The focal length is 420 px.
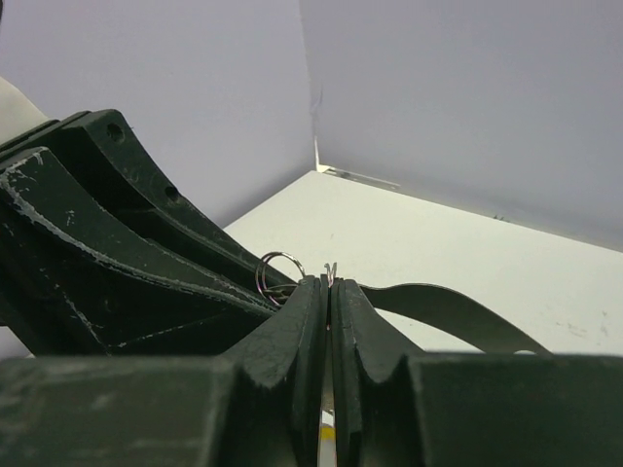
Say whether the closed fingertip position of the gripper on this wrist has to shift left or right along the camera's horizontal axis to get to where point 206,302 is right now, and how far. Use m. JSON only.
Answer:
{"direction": "left", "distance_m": 0.045}

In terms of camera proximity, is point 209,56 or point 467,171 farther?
point 467,171

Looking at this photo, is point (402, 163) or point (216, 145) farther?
point (402, 163)

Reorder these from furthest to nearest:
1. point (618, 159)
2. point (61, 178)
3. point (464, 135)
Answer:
point (464, 135)
point (618, 159)
point (61, 178)

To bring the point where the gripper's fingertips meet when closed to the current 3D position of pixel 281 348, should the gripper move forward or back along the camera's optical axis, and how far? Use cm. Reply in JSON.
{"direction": "back", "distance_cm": 6.7}

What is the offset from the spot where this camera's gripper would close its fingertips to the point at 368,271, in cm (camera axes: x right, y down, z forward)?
(8.4, 4.2, 51.0)

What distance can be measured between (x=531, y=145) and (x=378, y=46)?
0.324 m

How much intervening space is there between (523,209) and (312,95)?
490mm

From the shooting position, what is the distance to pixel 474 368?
32mm

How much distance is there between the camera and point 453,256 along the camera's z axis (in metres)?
0.669

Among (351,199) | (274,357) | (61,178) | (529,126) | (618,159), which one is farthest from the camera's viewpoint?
(351,199)

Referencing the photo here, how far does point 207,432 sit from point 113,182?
0.491ft

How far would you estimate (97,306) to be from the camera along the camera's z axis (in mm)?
159

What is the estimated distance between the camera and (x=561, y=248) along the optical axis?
25.83 inches

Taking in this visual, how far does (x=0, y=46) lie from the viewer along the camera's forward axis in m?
0.478

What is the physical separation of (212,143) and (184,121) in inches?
2.79

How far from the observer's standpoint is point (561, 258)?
0.638 m

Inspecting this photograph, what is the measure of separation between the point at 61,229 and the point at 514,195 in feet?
2.485

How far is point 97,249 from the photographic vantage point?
0.147m

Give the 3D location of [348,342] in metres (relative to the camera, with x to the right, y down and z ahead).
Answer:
(0.008, 0.022, 0.086)

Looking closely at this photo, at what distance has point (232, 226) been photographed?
0.810 meters

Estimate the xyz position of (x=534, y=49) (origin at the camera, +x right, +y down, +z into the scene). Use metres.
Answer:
(0.332, -0.274, 0.603)

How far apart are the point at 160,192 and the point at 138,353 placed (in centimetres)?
6.4

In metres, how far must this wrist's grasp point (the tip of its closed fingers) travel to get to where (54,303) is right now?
0.096

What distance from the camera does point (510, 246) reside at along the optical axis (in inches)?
26.49

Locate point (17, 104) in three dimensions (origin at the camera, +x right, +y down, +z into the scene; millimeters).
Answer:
(-111, -49, 165)

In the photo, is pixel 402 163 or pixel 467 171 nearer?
pixel 467 171
